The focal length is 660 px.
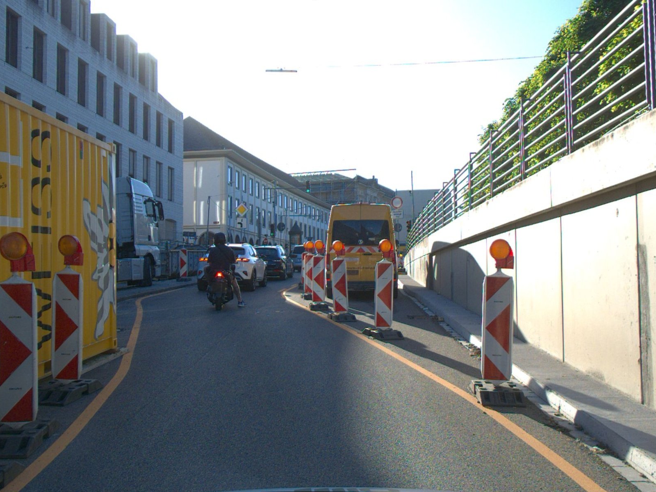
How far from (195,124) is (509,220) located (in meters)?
66.0

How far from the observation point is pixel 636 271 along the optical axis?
241 inches

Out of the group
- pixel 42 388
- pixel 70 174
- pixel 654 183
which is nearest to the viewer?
pixel 42 388

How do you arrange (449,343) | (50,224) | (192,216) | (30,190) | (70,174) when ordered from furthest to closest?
1. (192,216)
2. (449,343)
3. (70,174)
4. (50,224)
5. (30,190)

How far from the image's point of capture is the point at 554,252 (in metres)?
8.31

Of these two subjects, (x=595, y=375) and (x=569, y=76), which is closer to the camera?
(x=595, y=375)

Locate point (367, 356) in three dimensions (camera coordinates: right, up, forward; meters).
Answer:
(0.54, -1.43, 9.01)

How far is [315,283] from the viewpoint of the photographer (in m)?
18.7

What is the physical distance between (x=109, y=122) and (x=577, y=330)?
39.3 m

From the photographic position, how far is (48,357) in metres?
5.47

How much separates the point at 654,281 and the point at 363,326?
22.7 ft

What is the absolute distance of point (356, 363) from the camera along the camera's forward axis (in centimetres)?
846

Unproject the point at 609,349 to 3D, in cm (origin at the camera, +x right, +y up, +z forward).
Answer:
(281, -98, 670)

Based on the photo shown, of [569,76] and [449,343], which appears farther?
[449,343]

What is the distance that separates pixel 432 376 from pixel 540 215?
2.66 m

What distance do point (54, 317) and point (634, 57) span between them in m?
5.85

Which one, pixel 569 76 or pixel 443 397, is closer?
pixel 443 397

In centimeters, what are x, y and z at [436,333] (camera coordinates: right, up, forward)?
(182, -141, 1120)

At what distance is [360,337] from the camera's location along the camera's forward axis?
10714 mm

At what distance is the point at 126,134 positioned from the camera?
1760 inches

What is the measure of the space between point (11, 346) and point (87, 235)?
3150 millimetres

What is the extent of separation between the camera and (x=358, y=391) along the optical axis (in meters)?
6.86

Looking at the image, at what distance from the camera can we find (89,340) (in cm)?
710
